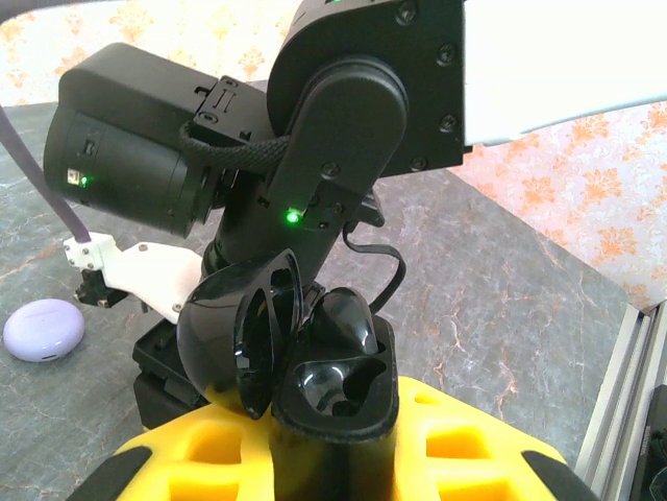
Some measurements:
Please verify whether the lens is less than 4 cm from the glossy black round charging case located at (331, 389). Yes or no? No
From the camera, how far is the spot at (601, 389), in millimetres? About 445 mm
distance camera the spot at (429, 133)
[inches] About 5.5 in
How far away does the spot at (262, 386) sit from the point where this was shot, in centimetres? About 7.2 cm
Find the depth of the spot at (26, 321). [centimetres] About 29.0 cm
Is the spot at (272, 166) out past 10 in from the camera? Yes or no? No
